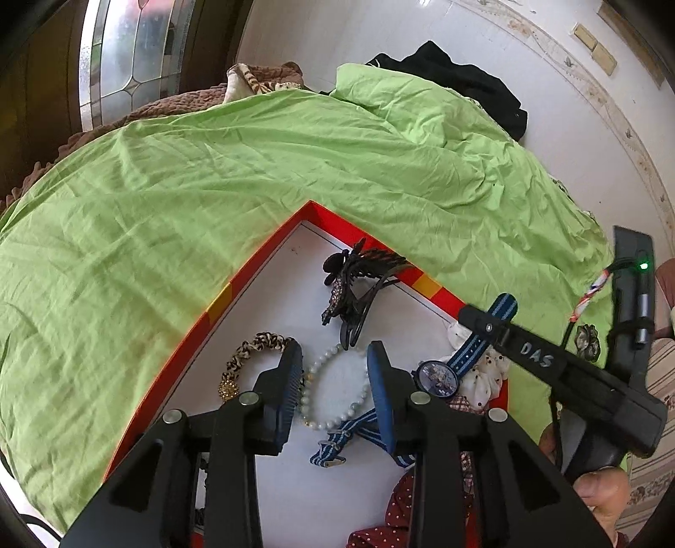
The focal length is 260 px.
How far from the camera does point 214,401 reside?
131 mm

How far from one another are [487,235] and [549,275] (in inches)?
7.15

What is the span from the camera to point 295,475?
12.4 cm

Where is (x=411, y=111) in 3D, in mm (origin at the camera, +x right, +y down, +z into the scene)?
(152, -338, 418)

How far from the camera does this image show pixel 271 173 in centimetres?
27.8

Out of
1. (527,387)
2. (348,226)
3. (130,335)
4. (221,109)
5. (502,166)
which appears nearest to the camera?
(130,335)

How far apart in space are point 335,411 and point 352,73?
59.6 centimetres

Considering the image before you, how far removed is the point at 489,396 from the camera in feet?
0.624

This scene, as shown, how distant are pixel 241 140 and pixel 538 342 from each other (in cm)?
37.5

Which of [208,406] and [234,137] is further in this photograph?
[234,137]

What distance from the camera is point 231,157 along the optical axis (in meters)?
0.266

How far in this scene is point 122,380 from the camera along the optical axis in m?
0.110

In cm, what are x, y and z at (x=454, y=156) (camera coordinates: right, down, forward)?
(21.8, -23.0, 39.7)

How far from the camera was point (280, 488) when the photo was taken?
0.380 ft

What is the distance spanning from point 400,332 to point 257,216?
164 millimetres

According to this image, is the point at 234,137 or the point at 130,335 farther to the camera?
the point at 234,137

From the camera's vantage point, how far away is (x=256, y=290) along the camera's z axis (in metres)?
0.185

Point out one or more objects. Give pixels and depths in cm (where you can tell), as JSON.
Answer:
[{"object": "red-rimmed tray", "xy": [262, 261], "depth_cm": 18.9}, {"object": "leopard-print band", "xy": [248, 347]}, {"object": "pale bead bracelet", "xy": [333, 389]}, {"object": "watch", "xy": [438, 374], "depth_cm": 19.2}]
